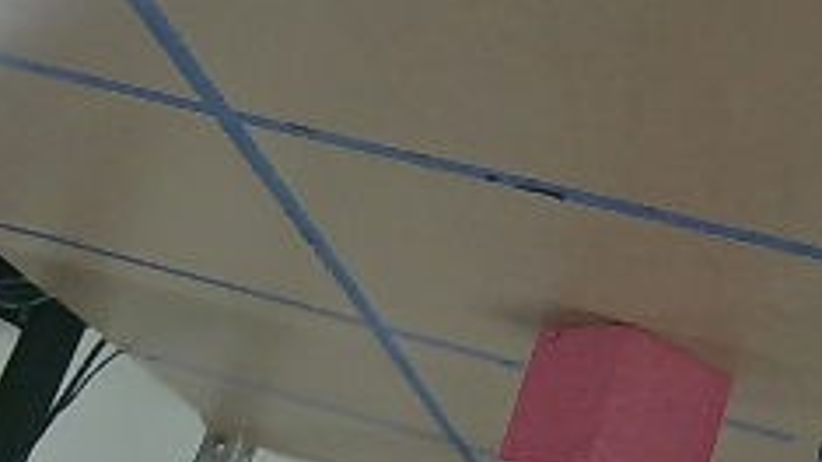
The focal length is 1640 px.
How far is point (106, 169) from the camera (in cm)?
63.6
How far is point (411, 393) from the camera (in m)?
0.86
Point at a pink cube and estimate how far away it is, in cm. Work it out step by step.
Location: (613, 425)
Endpoints: (523, 390), (713, 450)
Apparent size = √((713 − 523)² + (450 − 390)²) = 199 px
Physical size ≈ 7.6 cm
Depth = focal length × physical size ÷ apparent size = 1640 × 7.6 ÷ 199 = 62.6 cm
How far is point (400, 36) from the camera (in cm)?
42.8
